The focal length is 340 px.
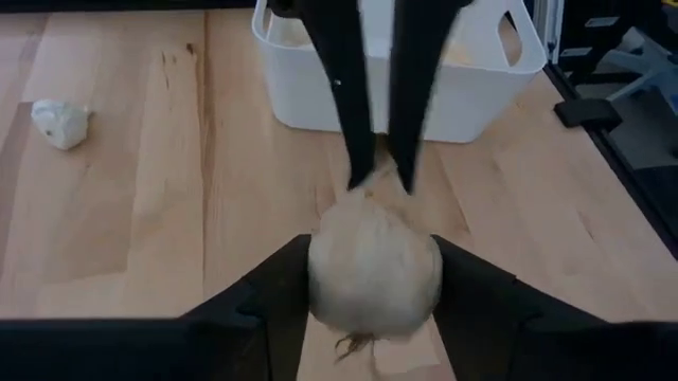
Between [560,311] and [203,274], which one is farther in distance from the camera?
[203,274]

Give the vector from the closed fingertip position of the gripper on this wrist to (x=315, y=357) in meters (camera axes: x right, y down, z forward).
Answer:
(-0.025, 0.075, 0.086)

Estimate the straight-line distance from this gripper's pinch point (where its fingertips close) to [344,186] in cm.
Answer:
14.7

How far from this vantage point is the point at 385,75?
233mm

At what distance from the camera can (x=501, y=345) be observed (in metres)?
0.06

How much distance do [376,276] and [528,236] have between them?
0.684ft

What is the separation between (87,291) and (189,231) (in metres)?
0.07

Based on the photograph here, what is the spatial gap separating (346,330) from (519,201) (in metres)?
0.22

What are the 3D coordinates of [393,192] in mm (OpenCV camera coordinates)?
(16, 0, 103)

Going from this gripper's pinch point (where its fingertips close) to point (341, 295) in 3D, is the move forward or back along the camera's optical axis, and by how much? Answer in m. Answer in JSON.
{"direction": "back", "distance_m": 0.024}

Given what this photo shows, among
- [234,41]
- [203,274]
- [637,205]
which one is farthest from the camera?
[234,41]

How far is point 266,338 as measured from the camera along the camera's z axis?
0.06m

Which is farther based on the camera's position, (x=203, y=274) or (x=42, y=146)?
(x=42, y=146)

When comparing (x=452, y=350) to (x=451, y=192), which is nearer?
(x=452, y=350)

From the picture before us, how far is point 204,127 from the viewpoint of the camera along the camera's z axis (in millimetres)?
269

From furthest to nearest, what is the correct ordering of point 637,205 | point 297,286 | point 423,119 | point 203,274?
point 637,205 > point 203,274 > point 423,119 > point 297,286

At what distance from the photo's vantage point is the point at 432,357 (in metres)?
0.20

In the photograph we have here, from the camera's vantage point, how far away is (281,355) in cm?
7.1

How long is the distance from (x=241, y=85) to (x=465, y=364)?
280 mm

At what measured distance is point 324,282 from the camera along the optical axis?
87 mm

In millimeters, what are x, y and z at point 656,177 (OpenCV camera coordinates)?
(269, -14, 290)

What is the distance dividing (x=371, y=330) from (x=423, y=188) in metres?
0.19

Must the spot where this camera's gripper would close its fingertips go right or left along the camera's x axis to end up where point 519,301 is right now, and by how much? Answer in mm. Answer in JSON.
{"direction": "right", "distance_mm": 24}

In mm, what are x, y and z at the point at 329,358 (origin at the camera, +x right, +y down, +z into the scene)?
(-7, 95, 196)

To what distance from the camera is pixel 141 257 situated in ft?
0.70

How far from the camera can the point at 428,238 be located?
0.317 feet

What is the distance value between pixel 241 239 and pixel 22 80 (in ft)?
0.76
